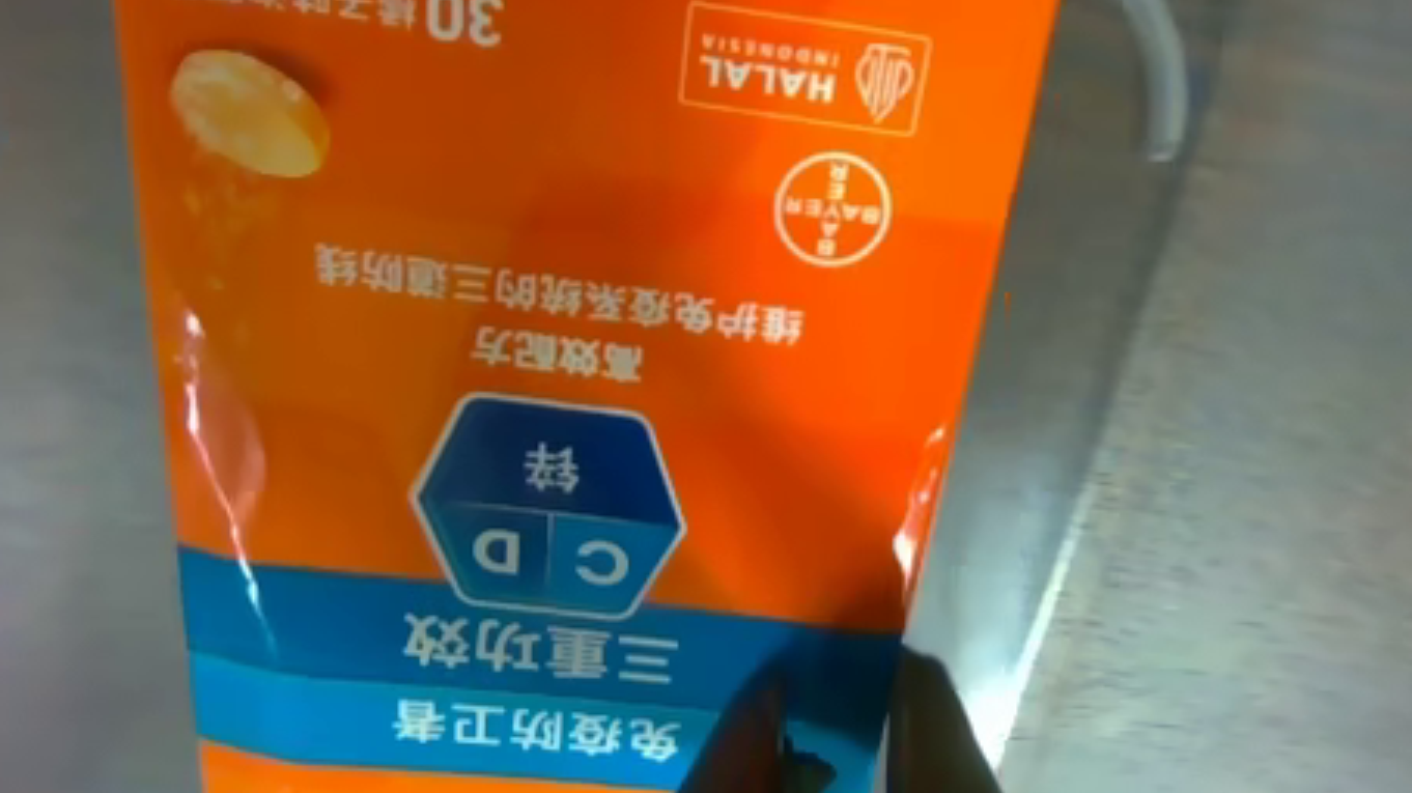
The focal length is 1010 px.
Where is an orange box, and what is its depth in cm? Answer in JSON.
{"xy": [580, 54], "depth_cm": 8.0}
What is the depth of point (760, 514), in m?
0.094
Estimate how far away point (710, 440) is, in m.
0.092
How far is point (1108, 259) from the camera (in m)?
0.125
